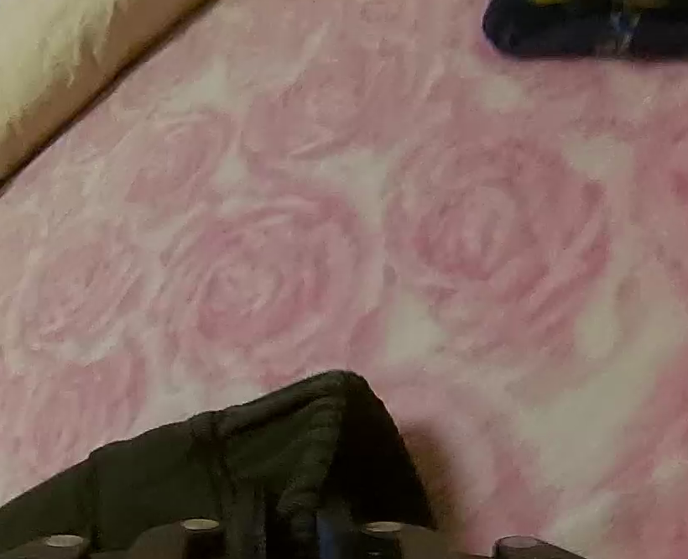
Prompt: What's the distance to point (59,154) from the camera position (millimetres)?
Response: 552

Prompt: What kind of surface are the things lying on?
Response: Pink and white rose-patterned fabric

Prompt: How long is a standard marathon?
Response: About 42.2 kilometres

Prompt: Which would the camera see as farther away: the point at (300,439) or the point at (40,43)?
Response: point at (40,43)

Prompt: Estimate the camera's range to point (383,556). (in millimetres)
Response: 89

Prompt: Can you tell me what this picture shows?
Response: A dark piece of fabric lies on a pink and white rose-patterned cloth, with something pale and soft-looking in the top left corner and a dark item at the top right.

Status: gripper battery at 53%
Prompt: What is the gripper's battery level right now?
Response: The gripper's battery is at 53%.

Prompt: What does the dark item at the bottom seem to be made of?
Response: Cloth

